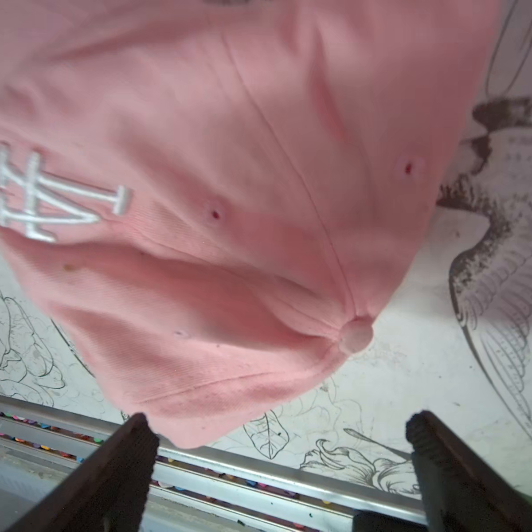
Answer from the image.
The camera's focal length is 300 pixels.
Operator: Tap the pink cap near (215,152) on its side farthest from the white embroidered monogram near (35,181). Does it scoot left or right as the camera sees it?
Robot: Left
Operator: In image coordinates where x increases rightward, what sign, negative or positive, does the horizontal displacement from the pink cap near (215,152) to the white embroidered monogram near (35,181) have?
Robot: Negative
